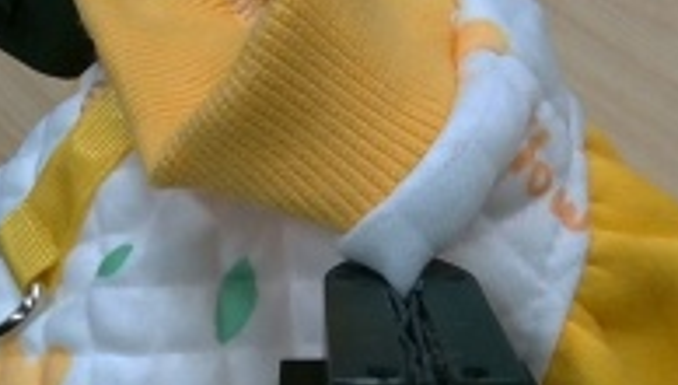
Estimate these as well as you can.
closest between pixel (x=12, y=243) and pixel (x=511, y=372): pixel (x=511, y=372)
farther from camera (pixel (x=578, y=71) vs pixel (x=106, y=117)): pixel (x=578, y=71)
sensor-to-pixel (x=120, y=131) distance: 11 centimeters
